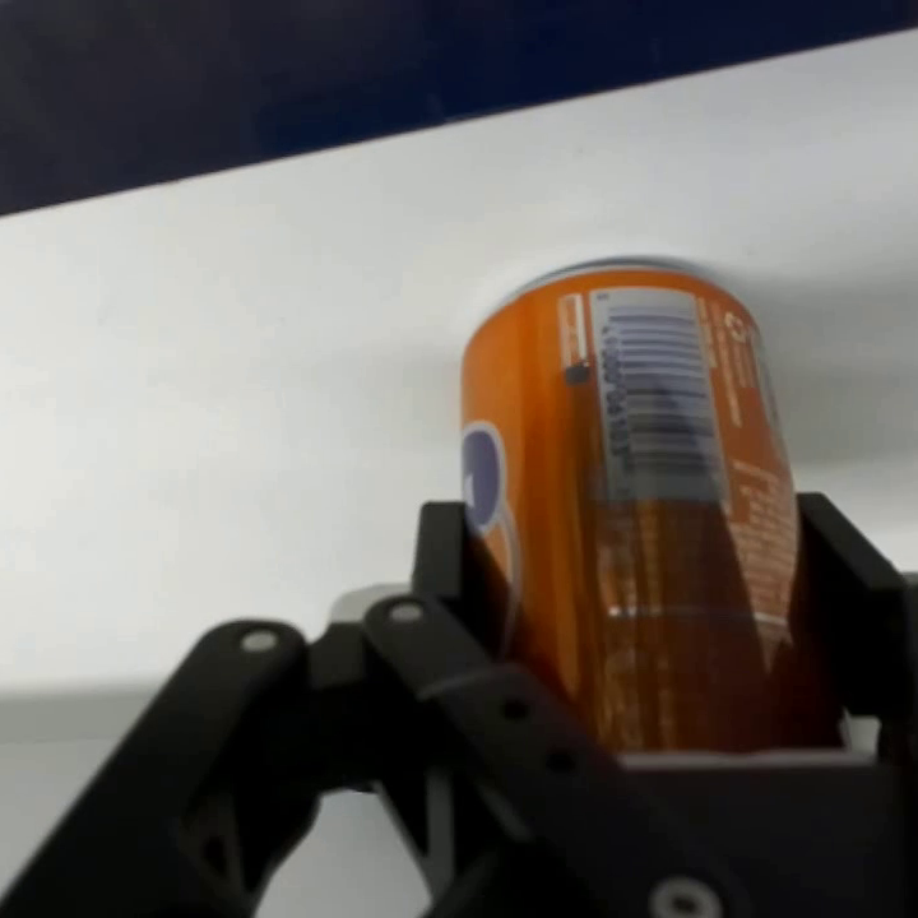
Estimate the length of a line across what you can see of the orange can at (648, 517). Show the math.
True size ≈ 4.9 cm
Endpoints: (484, 551), (792, 488)
Apparent size = √((792 - 484)² + (551 - 488)²) = 314 px
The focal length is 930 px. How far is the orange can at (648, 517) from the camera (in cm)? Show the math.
Distance = focal length · true size / apparent size = 930 · 4.9 / 314 = 14.5 cm
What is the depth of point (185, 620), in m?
0.318
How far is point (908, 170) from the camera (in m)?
0.143
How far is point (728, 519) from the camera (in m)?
0.136
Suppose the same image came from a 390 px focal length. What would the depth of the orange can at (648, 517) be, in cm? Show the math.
Distance = focal length · true size / apparent size = 390 · 4.9 / 314 = 6.1 cm
